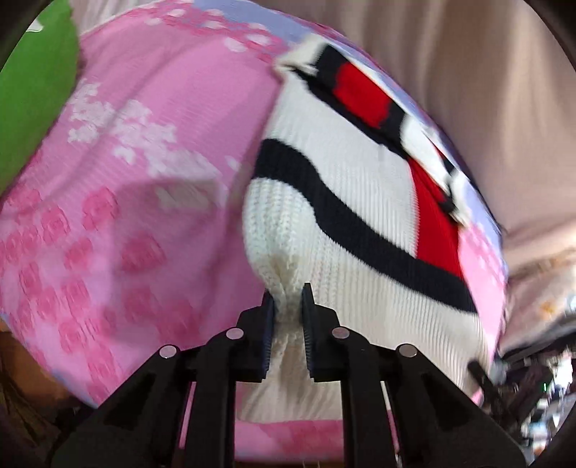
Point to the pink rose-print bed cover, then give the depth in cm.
column 119, row 202, 12.6 cm

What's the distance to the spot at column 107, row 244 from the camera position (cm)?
11.8 cm.

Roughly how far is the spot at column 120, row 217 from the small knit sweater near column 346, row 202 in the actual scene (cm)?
19.1 cm.

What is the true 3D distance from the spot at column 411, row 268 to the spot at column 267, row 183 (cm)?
18.6 cm.

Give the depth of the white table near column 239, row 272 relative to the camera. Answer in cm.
No white table in view, so I can't say.

